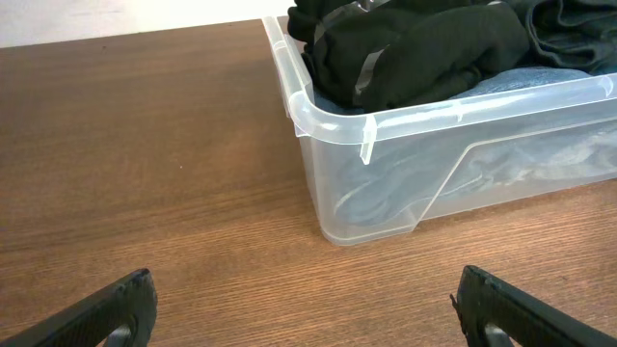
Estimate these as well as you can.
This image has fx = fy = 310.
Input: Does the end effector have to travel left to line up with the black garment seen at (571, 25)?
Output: Nope.
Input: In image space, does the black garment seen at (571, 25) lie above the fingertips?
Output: Yep.
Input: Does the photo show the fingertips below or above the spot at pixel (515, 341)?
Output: Above.
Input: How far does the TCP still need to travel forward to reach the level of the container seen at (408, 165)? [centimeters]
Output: Around 9.1 centimetres.
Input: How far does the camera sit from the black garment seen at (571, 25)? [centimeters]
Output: Around 21.2 centimetres.
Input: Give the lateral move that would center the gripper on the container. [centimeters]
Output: Right: 5.6 centimetres.
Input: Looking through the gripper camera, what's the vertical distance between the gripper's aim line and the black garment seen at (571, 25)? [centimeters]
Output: Up: 7.0 centimetres.
